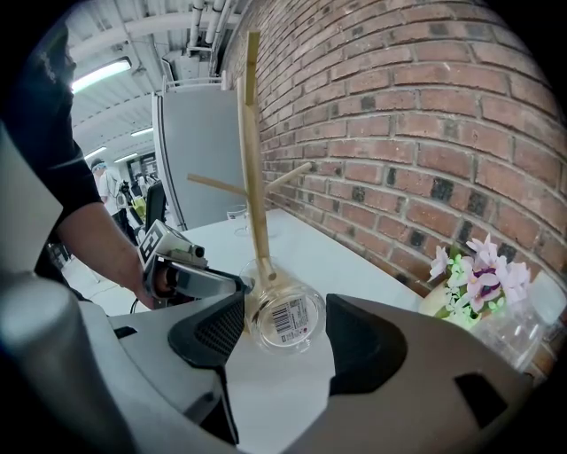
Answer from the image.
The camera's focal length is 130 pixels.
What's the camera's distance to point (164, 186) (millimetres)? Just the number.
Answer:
617
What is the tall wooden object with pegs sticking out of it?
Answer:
A wooden mug tree
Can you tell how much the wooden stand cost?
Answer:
No, I can't tell its price.
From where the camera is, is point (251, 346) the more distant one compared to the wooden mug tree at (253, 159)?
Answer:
Yes
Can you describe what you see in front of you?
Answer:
My gripper is over a white table beside a brick wall, with a wooden stand with pegs, a clear container with a barcode label, some artificial-looking flowers and a person's arm at the left.
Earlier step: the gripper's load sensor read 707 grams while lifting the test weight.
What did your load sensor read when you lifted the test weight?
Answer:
707 grams
